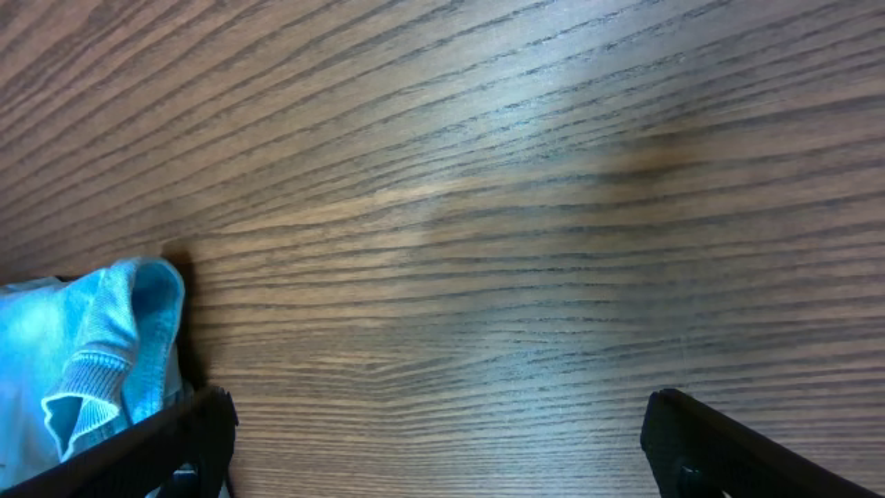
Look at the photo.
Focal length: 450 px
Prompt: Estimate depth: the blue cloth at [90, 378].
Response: around 6.7 inches

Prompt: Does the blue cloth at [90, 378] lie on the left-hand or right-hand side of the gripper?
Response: left

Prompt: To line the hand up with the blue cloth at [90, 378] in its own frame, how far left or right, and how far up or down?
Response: 5.3 inches left; 1.8 inches down

